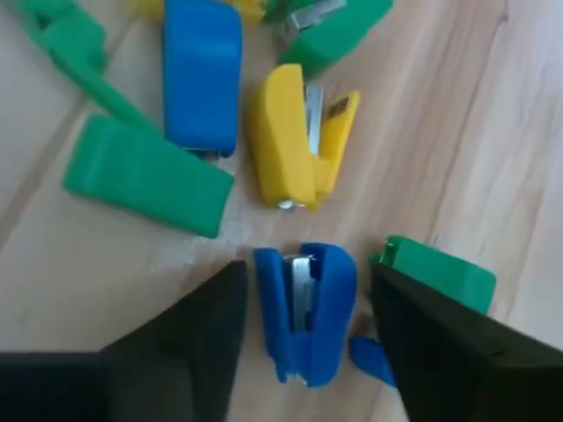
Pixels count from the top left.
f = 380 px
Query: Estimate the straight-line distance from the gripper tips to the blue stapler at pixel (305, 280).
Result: 6 mm
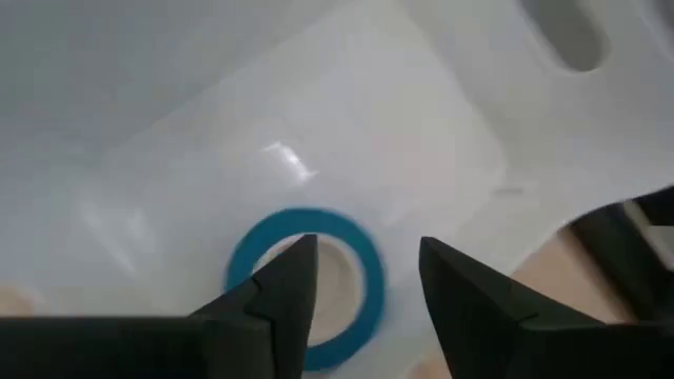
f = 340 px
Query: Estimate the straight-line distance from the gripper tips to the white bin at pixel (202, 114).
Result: 98 mm
